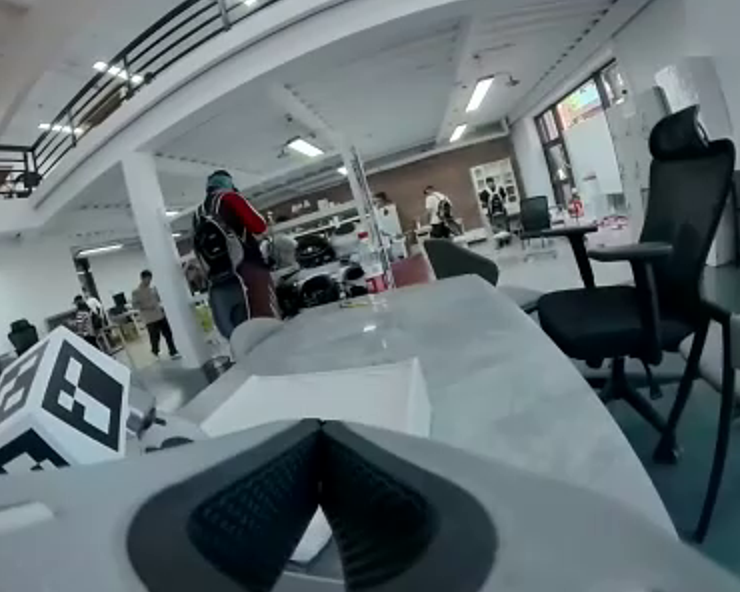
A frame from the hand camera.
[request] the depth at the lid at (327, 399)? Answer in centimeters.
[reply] 34.2 centimeters
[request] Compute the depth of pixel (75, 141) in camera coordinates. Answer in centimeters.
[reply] 257.6 centimeters
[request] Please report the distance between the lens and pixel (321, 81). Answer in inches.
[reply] 107.2 inches
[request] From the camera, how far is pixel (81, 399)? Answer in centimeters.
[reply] 11.7 centimeters
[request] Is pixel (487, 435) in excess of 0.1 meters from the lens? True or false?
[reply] True
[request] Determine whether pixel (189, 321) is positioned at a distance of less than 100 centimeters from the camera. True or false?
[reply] False
